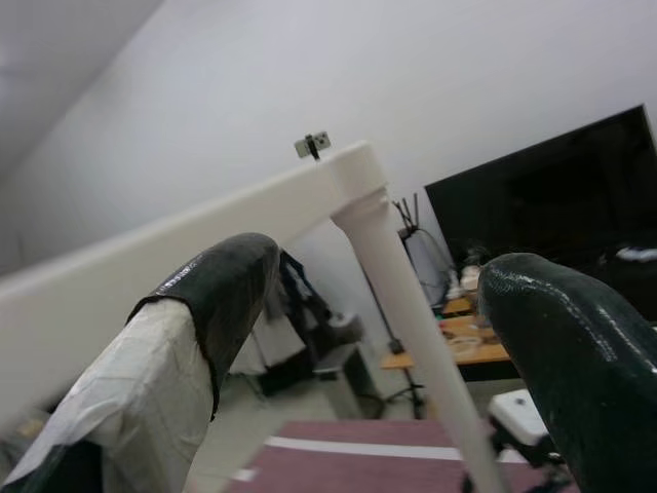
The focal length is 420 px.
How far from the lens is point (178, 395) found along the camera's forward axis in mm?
62

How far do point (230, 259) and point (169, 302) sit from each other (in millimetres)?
18

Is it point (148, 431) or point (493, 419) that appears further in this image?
point (493, 419)

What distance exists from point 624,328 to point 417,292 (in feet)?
0.944

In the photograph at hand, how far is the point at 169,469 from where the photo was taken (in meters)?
0.063

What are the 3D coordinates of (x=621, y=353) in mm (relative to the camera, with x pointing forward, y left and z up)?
(61, -42, -16)

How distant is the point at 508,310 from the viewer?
84 millimetres

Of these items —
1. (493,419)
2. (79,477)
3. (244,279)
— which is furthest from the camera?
(493,419)

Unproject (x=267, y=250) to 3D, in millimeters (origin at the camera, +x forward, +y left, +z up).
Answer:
(96, 16, -2)

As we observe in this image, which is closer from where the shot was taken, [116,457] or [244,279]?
[116,457]

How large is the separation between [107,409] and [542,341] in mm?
70

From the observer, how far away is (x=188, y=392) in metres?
0.063

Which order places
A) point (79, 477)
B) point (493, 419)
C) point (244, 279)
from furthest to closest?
point (493, 419) > point (244, 279) > point (79, 477)

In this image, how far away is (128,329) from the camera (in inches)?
2.52

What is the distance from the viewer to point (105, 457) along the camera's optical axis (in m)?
0.053

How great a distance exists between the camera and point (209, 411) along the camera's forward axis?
6.9 centimetres

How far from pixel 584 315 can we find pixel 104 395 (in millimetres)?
72

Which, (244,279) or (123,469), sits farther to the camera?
(244,279)

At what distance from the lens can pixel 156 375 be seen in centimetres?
5.8

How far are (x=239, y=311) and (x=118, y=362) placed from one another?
0.024 metres

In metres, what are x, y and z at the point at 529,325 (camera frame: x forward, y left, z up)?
(0.079, -0.036, -0.015)

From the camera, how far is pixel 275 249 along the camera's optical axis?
3.98 inches
